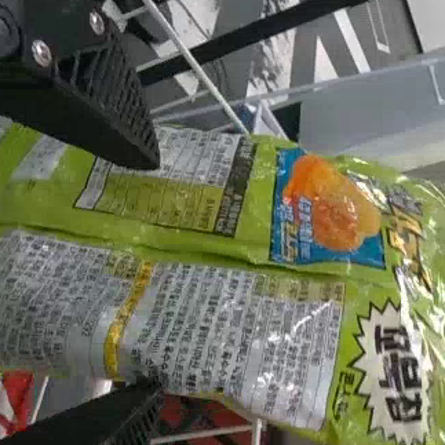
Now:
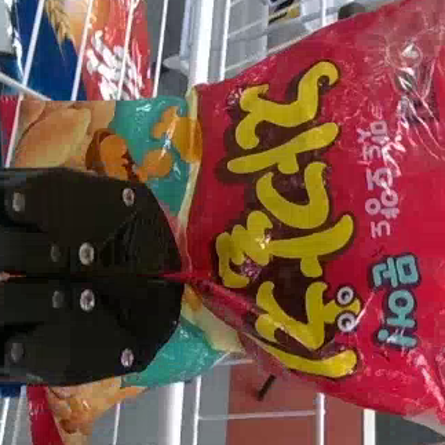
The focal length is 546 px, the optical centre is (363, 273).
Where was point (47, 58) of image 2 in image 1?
out of view
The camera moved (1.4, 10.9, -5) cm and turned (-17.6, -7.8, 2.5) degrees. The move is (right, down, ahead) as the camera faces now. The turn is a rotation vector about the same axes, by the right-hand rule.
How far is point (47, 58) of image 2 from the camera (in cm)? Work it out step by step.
In image 1: out of view, so can't triangulate
Depth by eye ≈ 28.6 cm
